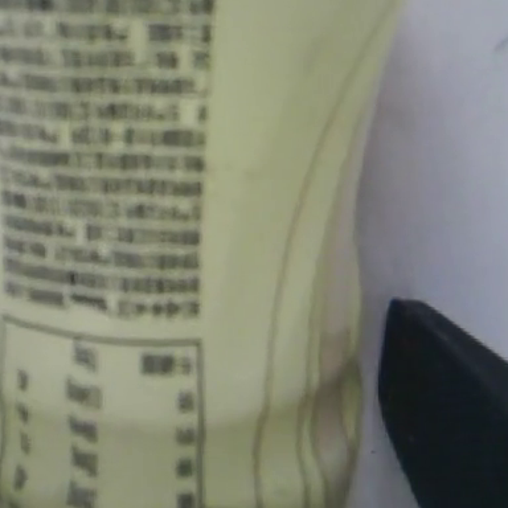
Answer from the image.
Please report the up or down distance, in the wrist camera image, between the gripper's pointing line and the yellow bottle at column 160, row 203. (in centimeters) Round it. up 5
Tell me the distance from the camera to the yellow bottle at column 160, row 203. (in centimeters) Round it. 6
